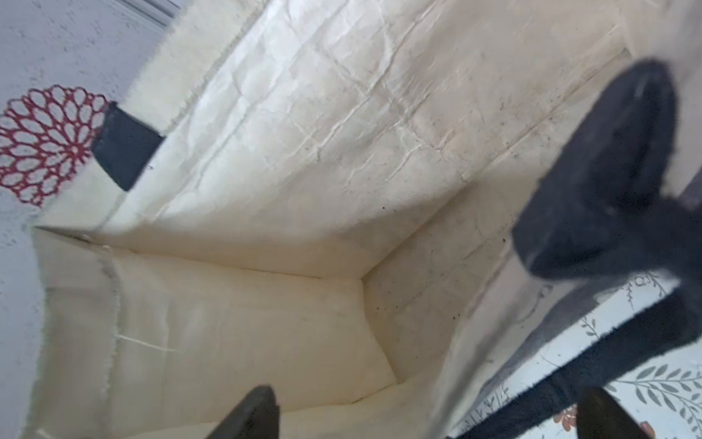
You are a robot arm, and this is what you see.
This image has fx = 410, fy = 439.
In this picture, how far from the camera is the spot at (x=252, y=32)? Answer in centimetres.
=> It's about 19.5 cm away.
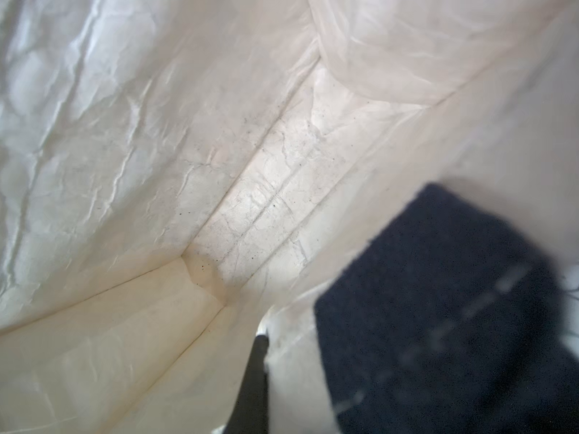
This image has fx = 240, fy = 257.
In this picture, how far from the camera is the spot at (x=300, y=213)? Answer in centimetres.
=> It's about 27.4 cm away.
